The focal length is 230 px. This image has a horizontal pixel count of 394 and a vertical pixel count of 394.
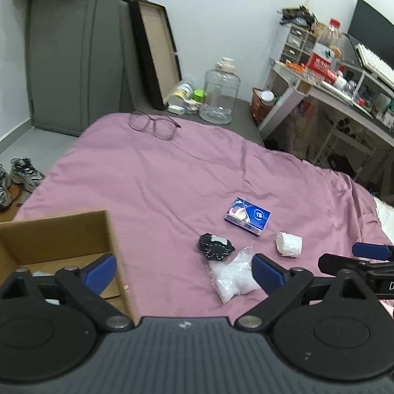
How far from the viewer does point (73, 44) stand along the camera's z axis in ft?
2.868

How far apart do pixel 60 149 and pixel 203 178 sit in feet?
3.636

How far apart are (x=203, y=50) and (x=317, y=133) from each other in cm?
65.4

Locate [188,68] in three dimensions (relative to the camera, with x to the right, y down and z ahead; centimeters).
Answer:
(-3.4, -61.4, 95.2)

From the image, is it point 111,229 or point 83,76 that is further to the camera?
point 83,76

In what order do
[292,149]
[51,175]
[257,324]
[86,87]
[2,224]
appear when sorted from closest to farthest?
[257,324]
[2,224]
[51,175]
[292,149]
[86,87]

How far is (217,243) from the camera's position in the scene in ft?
1.091

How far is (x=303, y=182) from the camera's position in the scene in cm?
52.9

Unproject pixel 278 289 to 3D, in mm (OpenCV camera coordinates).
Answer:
(32, 35, 77)

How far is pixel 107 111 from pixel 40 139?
20.21 inches

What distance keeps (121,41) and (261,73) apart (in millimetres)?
661

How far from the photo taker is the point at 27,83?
1013 mm

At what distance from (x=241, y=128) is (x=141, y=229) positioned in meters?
0.564

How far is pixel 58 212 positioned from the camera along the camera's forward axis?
325 mm

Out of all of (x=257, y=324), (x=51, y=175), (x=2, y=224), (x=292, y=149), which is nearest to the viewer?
(x=257, y=324)

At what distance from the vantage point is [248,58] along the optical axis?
0.875m

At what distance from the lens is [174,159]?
0.482m

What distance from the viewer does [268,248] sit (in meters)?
0.372

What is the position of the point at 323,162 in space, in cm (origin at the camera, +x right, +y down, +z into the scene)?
(67.1, -18.0, 105.1)

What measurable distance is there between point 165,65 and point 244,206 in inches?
27.88

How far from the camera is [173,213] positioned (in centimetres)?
38.2

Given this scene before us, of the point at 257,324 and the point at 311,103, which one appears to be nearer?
the point at 257,324

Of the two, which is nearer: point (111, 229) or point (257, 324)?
point (257, 324)
